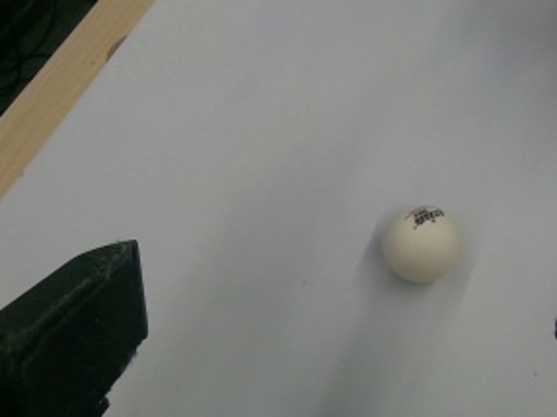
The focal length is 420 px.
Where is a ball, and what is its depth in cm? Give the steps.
Position in the image: (421, 244)
Endpoints: (391, 269), (450, 219)
Apparent span = √((450 − 391)² + (269 − 219)²) = 77 px
Actual span ≈ 3.9 cm
Distance from the camera = focal length × actual span / apparent span = 420 × 3.9 / 77 = 21.3 cm
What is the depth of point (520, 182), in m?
0.250
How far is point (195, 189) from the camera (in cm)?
29.0
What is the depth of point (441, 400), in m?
0.211
